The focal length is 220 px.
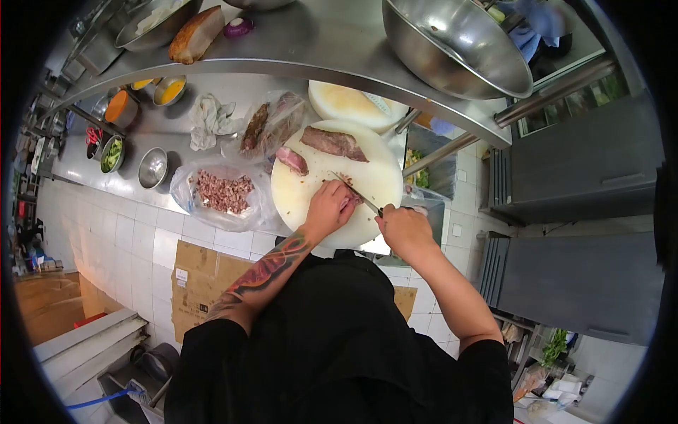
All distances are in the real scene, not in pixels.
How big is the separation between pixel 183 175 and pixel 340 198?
468mm

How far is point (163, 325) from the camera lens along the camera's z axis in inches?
43.28

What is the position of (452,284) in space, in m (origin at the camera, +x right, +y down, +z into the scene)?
(0.199, 0.119, 0.336)

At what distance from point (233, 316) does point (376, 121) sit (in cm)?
63.9

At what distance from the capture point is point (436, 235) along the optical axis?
968 mm

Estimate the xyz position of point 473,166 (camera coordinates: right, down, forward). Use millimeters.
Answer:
(1228, -471, 1697)

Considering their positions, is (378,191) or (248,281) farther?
(378,191)

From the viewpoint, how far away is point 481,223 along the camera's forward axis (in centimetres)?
170.6

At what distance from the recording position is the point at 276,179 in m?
0.56

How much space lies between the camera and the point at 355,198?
1.845 feet

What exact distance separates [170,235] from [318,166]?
1372 millimetres

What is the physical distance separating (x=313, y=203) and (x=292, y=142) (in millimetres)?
197

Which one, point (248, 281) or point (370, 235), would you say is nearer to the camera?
point (248, 281)

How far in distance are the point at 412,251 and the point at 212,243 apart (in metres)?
1.41

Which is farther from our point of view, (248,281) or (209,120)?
(209,120)

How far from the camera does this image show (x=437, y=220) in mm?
978

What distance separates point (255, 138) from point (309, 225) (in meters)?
0.36

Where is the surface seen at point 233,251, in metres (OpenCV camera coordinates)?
(-0.742, 0.233, 1.374)

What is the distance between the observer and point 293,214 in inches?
22.03

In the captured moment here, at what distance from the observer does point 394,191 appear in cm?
60.1

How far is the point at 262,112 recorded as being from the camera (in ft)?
2.03
